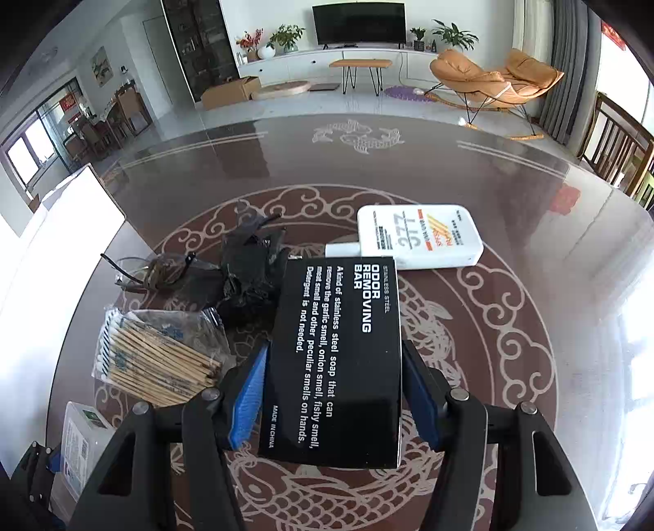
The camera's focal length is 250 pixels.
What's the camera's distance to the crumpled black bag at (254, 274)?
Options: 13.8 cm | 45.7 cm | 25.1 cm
13.8 cm
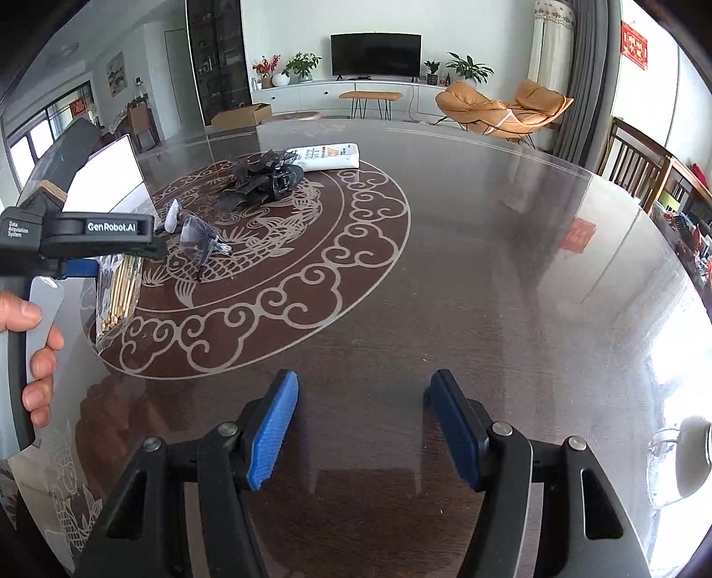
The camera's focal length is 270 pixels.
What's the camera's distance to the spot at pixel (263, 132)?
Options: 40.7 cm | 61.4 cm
40.7 cm
